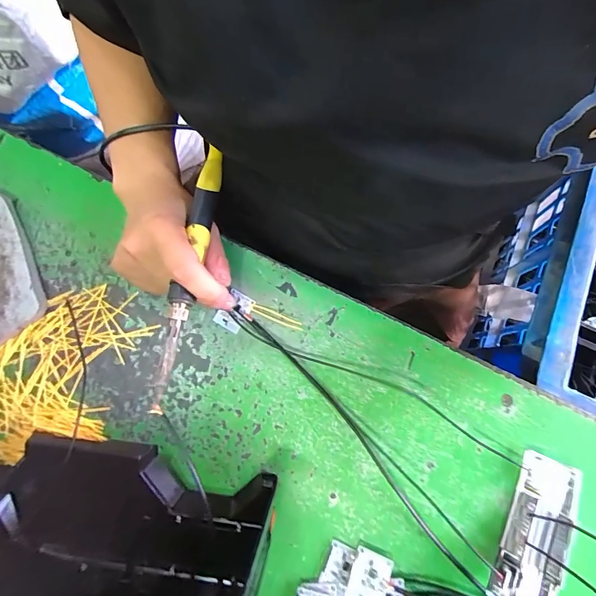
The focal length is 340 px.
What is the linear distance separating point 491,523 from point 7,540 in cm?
35.2

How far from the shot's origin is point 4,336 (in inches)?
12.57

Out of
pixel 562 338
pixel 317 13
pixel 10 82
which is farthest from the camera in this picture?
pixel 10 82

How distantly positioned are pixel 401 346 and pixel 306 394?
0.287 feet

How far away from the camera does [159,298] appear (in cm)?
31.7

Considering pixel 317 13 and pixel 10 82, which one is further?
pixel 10 82

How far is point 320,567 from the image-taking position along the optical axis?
263mm

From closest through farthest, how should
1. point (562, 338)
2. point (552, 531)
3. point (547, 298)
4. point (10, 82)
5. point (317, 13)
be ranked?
point (317, 13)
point (552, 531)
point (562, 338)
point (547, 298)
point (10, 82)

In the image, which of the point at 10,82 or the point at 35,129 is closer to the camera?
the point at 10,82

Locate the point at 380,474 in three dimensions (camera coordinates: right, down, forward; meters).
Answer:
(0.065, 0.133, 0.265)

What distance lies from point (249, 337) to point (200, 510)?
128mm

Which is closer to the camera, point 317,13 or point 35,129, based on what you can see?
point 317,13

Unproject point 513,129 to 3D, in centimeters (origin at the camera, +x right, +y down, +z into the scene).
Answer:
(10.3, -8.1, 14.5)

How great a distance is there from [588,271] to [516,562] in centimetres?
24.0

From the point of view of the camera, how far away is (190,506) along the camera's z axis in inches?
10.71

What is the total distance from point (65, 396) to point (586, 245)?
479 millimetres

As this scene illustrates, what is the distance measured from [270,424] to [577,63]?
0.944 feet

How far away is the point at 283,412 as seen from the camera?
0.284 metres

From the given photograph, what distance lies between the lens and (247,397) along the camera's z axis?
0.952 ft

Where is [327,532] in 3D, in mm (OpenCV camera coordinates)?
(24, 171, 266)

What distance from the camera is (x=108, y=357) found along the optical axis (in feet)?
1.026

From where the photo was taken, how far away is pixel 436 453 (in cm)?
26.2

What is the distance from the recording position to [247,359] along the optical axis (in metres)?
0.295
